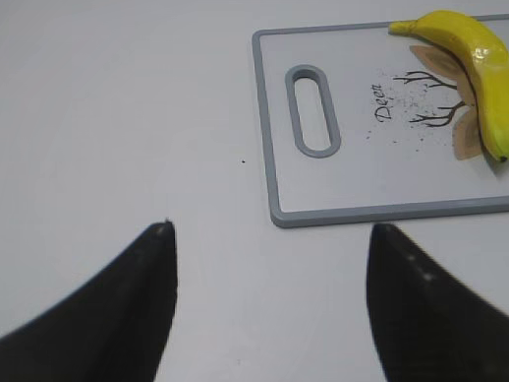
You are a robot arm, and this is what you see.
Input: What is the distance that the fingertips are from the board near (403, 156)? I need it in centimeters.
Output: 30.7
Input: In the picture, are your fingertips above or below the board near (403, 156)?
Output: below
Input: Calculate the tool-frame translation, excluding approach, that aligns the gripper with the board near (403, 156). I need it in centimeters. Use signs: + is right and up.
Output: 11.3, -8.9
